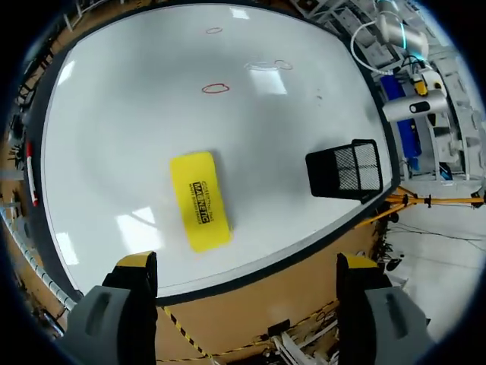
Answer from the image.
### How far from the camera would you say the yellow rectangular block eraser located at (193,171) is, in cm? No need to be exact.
17 cm

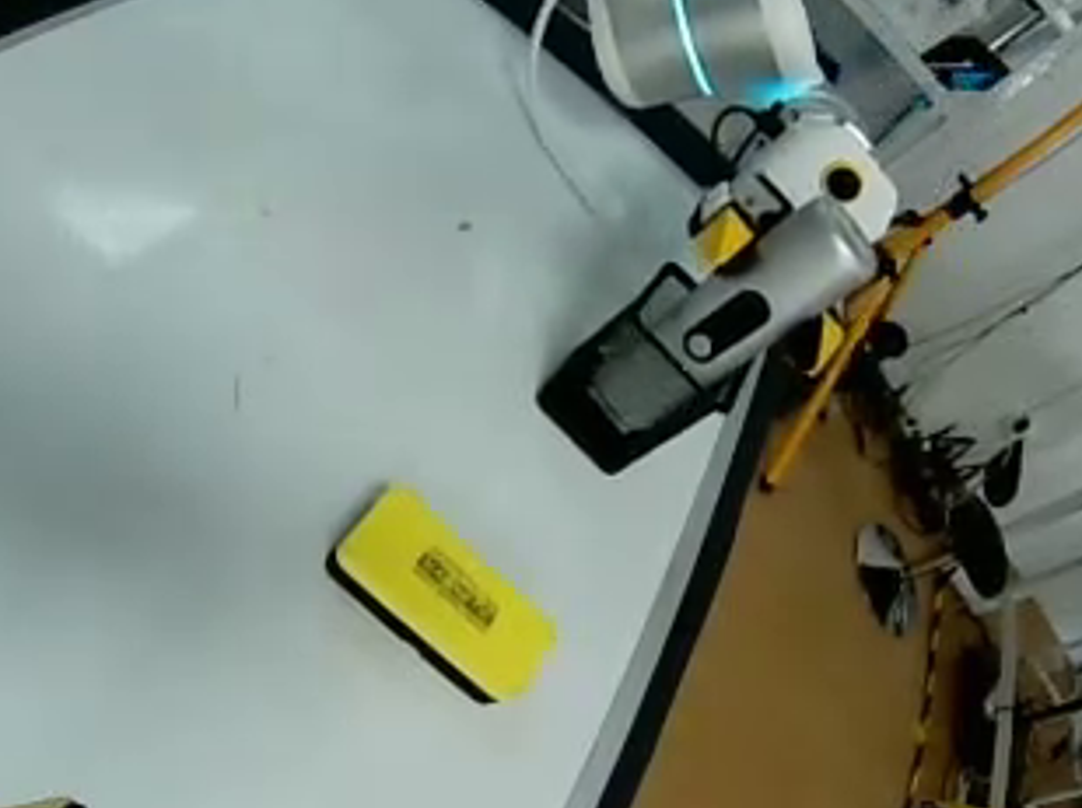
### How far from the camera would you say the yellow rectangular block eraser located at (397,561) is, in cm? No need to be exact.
33 cm

